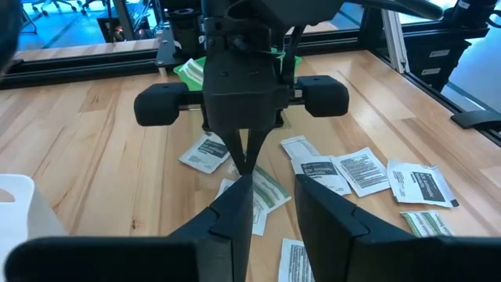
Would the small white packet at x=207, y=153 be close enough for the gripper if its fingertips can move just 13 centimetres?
nope
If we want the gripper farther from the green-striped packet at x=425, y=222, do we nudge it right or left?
left
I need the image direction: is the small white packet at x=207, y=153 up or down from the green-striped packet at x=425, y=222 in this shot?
up
